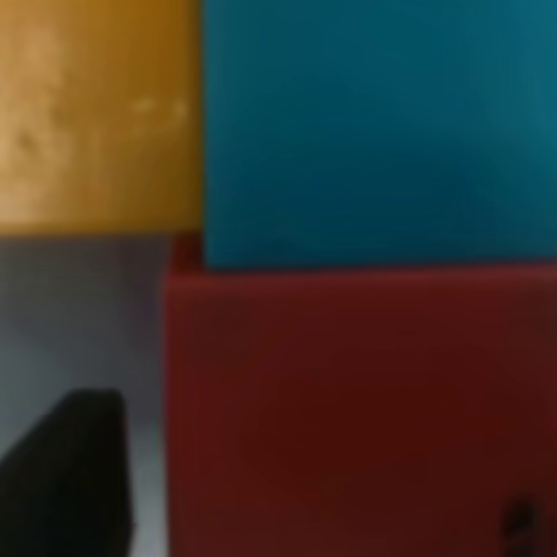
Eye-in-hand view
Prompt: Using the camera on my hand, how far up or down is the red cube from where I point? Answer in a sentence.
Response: In the tool frame, the up-or-down offset from the tool line to the red cube is 0.5 inches up.

